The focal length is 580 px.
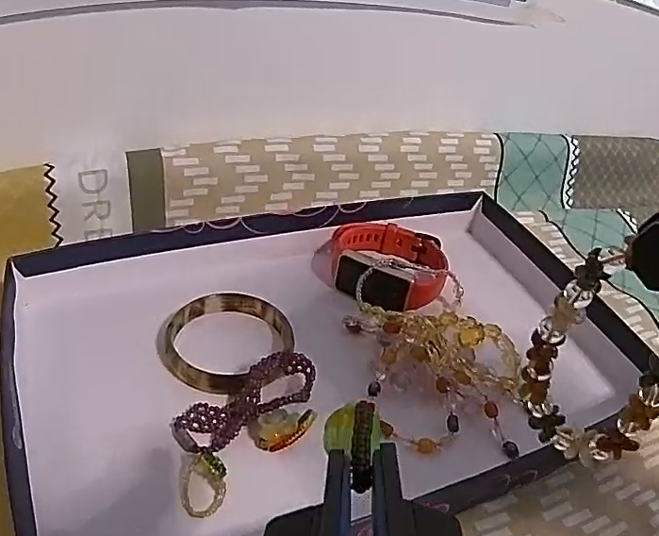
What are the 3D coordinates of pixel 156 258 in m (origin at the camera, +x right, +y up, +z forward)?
(-0.093, 0.006, 0.301)

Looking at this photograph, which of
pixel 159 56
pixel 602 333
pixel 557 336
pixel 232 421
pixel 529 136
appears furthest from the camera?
pixel 529 136

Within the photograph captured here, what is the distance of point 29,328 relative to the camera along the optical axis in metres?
0.26

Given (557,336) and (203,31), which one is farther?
(203,31)

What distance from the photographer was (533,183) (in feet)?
1.61

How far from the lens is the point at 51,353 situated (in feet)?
0.83

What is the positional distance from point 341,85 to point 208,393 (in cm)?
24.7

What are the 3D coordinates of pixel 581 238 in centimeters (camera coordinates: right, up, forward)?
(19.1, 2.5, 41.2)

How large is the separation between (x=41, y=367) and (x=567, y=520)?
0.25 meters

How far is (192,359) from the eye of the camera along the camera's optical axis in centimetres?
26.3

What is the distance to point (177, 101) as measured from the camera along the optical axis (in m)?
0.35

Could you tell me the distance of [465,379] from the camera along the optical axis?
26.2 cm

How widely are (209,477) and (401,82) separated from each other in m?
0.32

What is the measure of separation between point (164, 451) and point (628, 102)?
0.55m

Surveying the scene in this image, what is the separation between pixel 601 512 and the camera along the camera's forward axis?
220 mm

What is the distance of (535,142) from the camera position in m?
0.48

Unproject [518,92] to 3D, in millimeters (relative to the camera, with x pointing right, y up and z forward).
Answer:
(162, 154, 467)

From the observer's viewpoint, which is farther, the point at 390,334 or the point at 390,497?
the point at 390,334

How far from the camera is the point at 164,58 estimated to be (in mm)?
336

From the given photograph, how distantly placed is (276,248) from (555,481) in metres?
0.20

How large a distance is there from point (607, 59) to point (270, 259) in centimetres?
39.1

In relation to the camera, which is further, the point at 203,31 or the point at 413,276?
the point at 203,31

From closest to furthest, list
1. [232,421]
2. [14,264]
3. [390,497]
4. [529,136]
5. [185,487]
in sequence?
[390,497], [185,487], [232,421], [14,264], [529,136]
